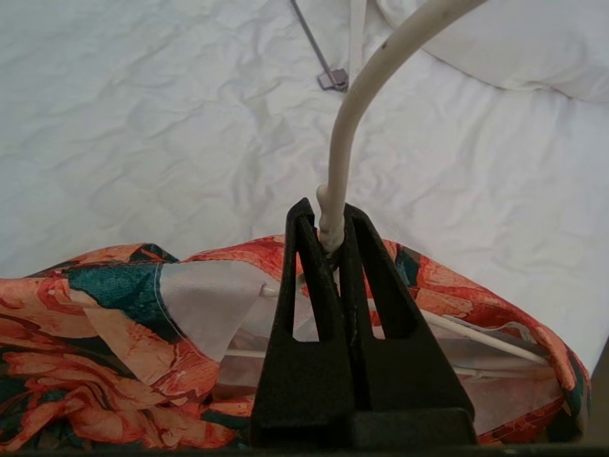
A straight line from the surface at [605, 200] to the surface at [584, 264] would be 15.1 centimetres long.
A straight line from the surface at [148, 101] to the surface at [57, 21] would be 22.0 centimetres long.
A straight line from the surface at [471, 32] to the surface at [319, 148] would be 35.6 centimetres long.
